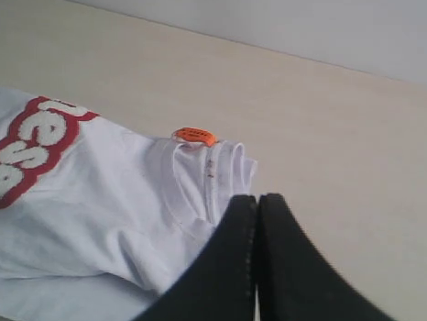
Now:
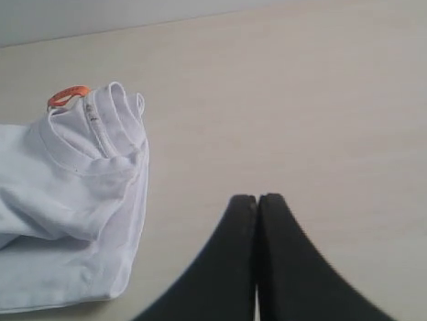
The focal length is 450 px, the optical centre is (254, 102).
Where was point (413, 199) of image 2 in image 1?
out of view
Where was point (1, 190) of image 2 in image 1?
[120, 233]
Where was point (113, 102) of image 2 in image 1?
[232, 165]
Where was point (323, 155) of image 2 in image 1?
[404, 311]
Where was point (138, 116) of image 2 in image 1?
[248, 183]
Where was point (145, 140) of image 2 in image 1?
hidden
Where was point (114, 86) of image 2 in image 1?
[238, 148]
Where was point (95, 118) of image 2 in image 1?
[212, 176]
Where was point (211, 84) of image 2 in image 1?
[320, 162]
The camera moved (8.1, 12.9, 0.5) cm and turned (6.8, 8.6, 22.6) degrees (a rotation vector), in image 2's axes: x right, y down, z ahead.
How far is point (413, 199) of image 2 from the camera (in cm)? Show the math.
In image 1: out of view, so can't triangulate
Depth by eye ≈ 33.8 cm
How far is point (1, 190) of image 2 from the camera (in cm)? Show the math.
In image 1: (120, 233)
Lens distortion: small
With the camera's turn undone = (120, 233) rotated by (-6.8, -8.6, -22.6) degrees = (115, 361)
Shift in y = 361 - 190 = 171 px
Pixels from centre = 361 - 102 = 259 px
Depth = (focal length * move down - pixels from centre * move ahead) / shift = (450 * 12.9 - 259 * 0.5) / 171 = (5805 - 129.5) / 171 = 5675.5 / 171 = 33.2 cm
